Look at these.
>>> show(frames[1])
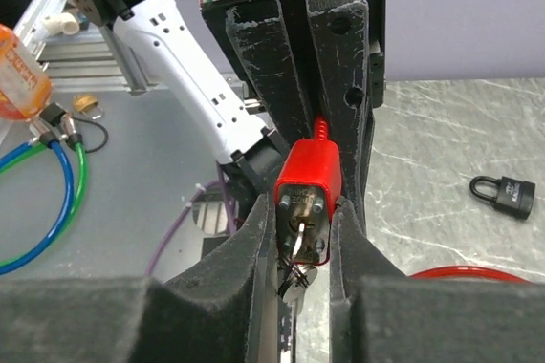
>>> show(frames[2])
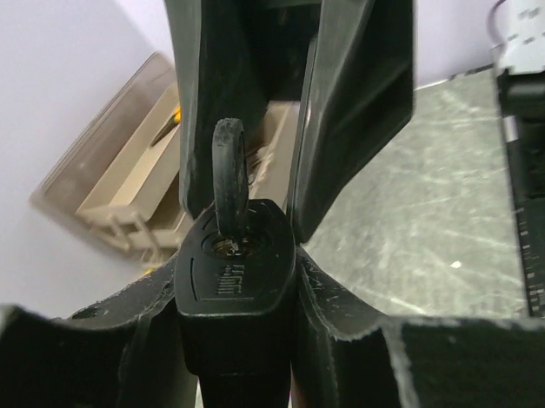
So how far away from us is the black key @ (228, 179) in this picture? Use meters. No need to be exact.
0.09 m.
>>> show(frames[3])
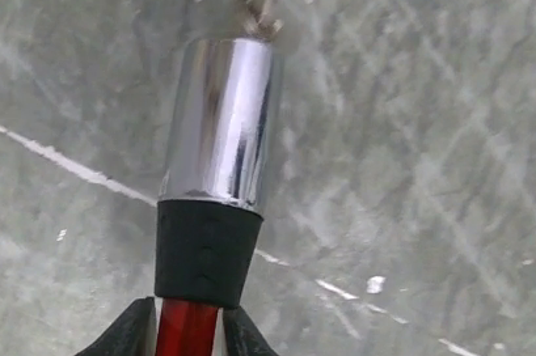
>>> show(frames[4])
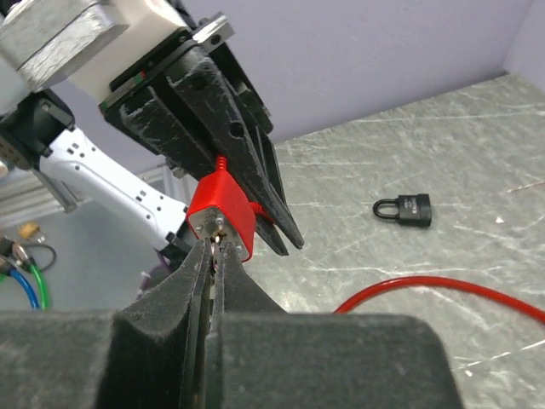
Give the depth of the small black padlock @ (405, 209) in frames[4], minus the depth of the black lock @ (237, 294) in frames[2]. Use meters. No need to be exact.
0.52 m.
